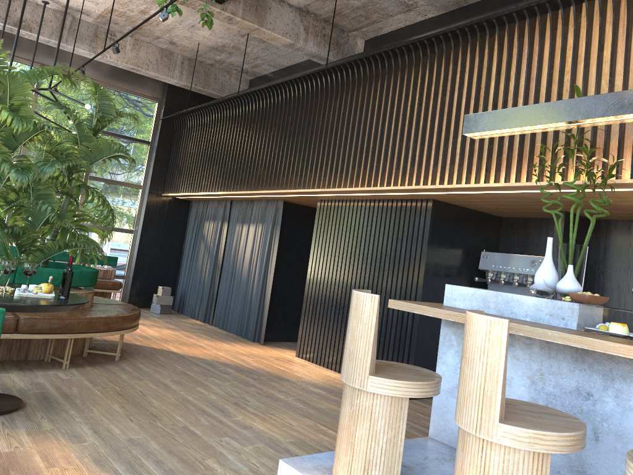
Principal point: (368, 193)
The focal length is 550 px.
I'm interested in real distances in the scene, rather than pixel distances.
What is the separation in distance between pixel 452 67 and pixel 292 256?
4156 millimetres

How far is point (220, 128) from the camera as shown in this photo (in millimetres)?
8679

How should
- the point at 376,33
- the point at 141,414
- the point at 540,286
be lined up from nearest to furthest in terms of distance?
1. the point at 540,286
2. the point at 141,414
3. the point at 376,33

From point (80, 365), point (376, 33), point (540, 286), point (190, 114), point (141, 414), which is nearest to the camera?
point (540, 286)

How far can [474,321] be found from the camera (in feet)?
7.71

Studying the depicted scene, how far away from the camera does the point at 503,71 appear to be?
15.6ft

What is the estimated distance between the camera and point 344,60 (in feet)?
20.3

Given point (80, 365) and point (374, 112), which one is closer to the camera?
point (80, 365)

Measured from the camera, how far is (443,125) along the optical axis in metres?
5.16

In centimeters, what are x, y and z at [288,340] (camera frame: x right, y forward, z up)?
(-117, 809, -216)

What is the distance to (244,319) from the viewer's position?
7.99m

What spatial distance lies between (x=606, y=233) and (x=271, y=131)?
442cm

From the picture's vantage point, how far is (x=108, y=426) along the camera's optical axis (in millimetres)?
3603

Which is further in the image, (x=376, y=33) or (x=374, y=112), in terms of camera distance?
(x=376, y=33)

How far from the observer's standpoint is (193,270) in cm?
959

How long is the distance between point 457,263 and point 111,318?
3.50 m

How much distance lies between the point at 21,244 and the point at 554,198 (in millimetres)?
5130

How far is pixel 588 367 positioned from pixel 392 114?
3335 millimetres

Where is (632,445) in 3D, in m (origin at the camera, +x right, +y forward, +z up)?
(1.36, 2.83, -1.30)

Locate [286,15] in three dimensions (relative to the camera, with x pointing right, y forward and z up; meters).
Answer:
(-1.06, 7.04, 2.28)

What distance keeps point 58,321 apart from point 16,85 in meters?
2.40

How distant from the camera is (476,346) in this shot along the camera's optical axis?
231cm

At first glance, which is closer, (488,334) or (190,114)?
(488,334)
